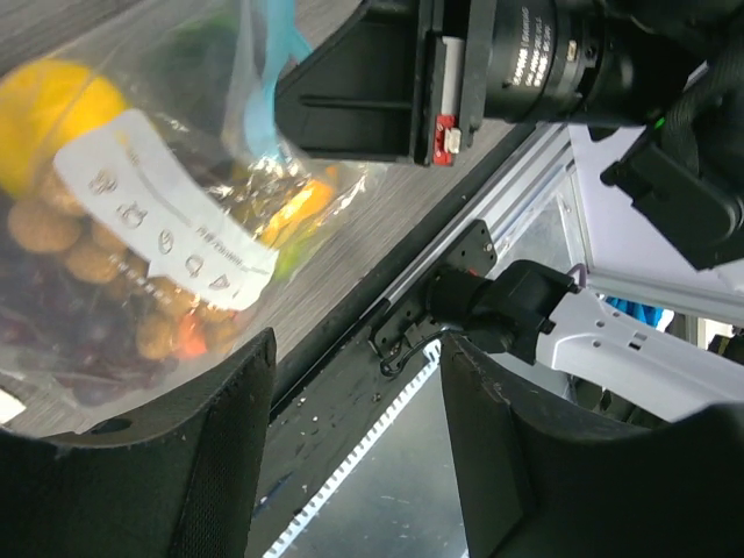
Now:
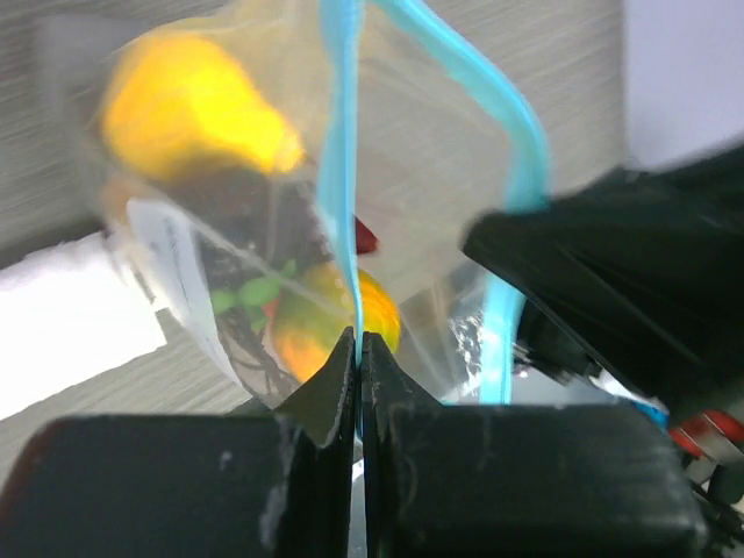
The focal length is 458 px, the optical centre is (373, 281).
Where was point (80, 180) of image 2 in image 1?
out of view
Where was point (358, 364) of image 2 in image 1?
on the gripper
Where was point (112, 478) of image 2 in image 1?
on the gripper
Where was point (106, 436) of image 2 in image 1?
on the gripper
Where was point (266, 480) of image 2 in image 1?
on the gripper
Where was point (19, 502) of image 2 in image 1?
on the gripper
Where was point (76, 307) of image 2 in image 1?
out of view
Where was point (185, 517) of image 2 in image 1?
on the gripper
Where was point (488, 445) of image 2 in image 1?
on the gripper
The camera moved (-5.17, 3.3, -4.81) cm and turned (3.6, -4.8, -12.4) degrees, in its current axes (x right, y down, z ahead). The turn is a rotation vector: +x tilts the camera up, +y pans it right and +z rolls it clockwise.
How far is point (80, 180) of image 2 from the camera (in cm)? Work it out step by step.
Same point in image 1: out of view, so can't triangulate
Estimated depth ≈ 29.4 cm
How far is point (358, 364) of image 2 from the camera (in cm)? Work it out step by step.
Same point in image 1: it moves with the camera, so can't triangulate
Estimated depth ≈ 11.4 cm
